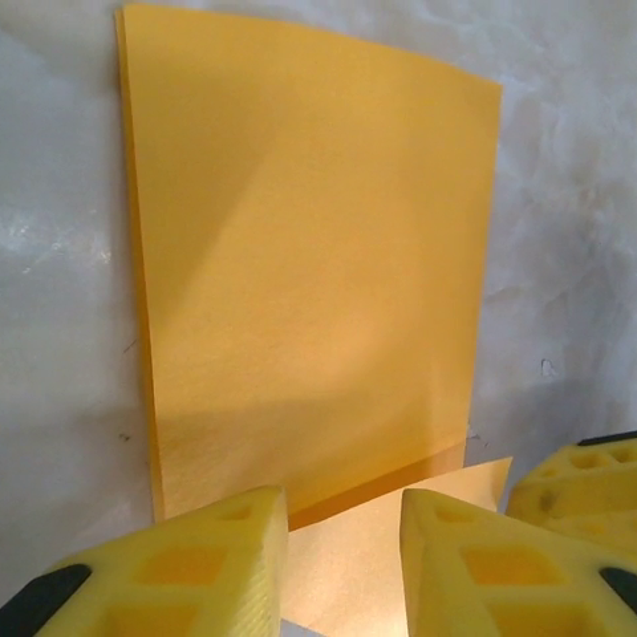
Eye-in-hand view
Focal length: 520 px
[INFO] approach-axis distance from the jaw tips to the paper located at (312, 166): 4.7 cm.
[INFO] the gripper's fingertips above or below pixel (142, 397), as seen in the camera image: Below.
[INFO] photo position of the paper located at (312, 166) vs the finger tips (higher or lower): Higher.
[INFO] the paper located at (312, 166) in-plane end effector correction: Left: 0.7 cm and up: 5.3 cm.
